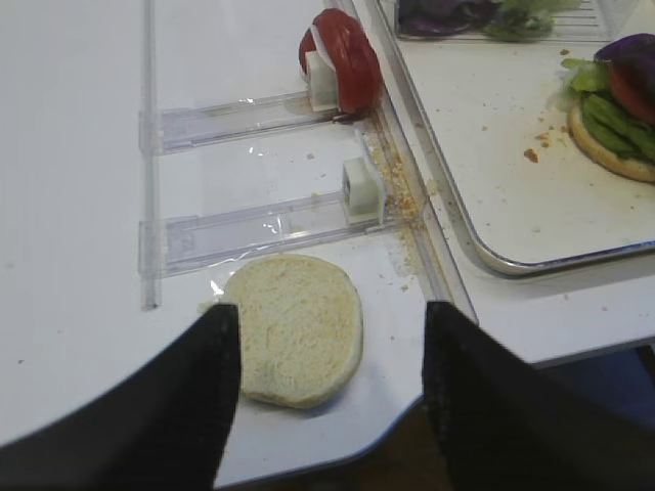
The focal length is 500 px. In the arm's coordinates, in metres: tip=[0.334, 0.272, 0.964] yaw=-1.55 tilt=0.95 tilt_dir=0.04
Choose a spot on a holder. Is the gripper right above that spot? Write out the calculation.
Holder: at (360, 190)
Going straight down, the gripper lands at: (336, 451)
Offset right in the image ≈ 0.017 m
Offset up in the image ≈ 0.135 m
Image right, in the arm's axes = (cos(yaw), sin(yaw)) = (cos(-1.55), sin(-1.55)) = (0.021, -1.000)
Image up, in the arm's axes = (-sin(yaw), cos(yaw)) = (1.000, 0.021)
Move = offset right × image right + offset up × image up = 0.017 × (0.021, -1.000) + 0.135 × (1.000, 0.021) = (0.135, -0.014) m
Target = tip + move = (0.334, 0.272) + (0.135, -0.014) = (0.469, 0.258) m
Distance to move = √(0.135² + (-0.014)²) = 0.136 m
Lined up (within 0.02 m)? 0.136 ≥ 0.02, so no
